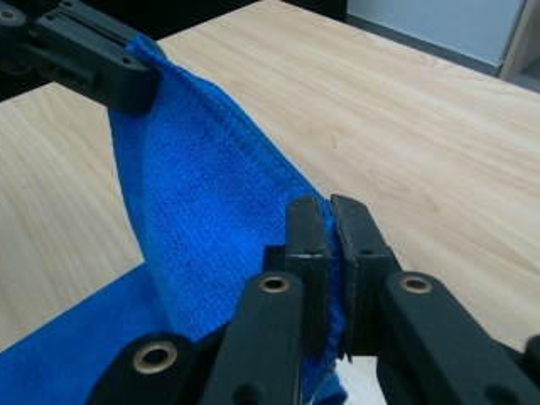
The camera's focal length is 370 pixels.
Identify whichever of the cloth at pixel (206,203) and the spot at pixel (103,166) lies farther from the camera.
the spot at pixel (103,166)
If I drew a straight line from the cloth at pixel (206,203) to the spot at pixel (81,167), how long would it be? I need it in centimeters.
25.5 centimeters
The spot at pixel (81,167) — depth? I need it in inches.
12.8 inches
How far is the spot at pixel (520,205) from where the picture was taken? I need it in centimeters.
24.5 centimeters
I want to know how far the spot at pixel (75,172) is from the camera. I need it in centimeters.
32.2 centimeters
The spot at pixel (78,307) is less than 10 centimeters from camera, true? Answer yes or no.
no
